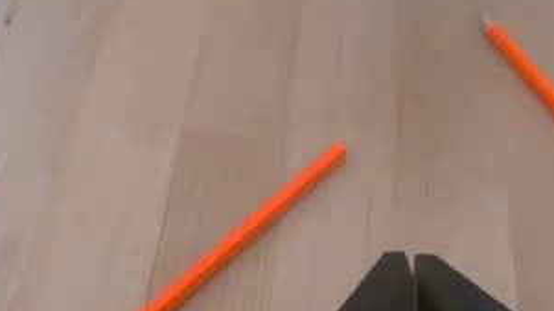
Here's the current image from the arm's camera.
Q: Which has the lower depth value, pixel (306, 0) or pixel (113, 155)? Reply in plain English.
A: Pretty sure it's pixel (113, 155).
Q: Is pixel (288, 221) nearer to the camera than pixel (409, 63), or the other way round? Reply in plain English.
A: Pixel (288, 221) is nearer the lens.
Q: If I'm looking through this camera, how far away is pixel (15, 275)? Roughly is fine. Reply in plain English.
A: 240 mm.
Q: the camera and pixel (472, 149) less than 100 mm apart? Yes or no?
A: No.
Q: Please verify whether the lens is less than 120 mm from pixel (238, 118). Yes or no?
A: No.
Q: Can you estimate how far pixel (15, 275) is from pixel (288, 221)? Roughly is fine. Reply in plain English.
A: Around 105 mm.
